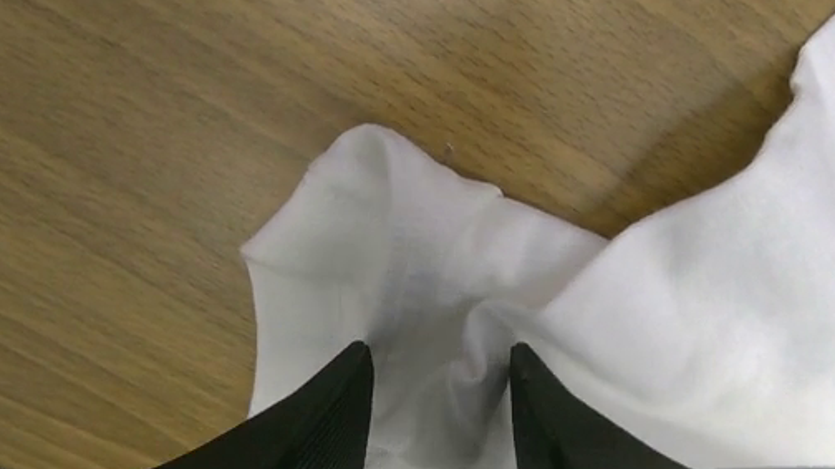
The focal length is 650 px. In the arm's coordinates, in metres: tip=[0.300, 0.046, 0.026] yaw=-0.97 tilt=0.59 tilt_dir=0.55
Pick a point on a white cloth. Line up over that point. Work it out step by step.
White cloth: pixel (789, 319)
Spot straight below the gripper: (437, 345)
Error right in the picture ≈ 0.084 m
Error up in the picture ≈ 0.006 m
Picture right, in the arm's axes = (cos(yaw), sin(yaw)) = (cos(-0.97), sin(-0.97)) = (0.565, -0.825)
Picture up, in the arm's axes = (-sin(yaw), cos(yaw)) = (0.825, 0.565)
Move = error right × picture right + error up × picture up = 0.084 × (0.565, -0.825) + 0.006 × (0.825, 0.565) = (0.052, -0.066) m
Target = tip + move = (0.300, 0.046) + (0.052, -0.066) = (0.352, -0.020) m
Distance to move = √(0.052² + (-0.066)²) = 0.084 m
Already lined up (within 0.02 m)? 0.084 ≥ 0.02, so no
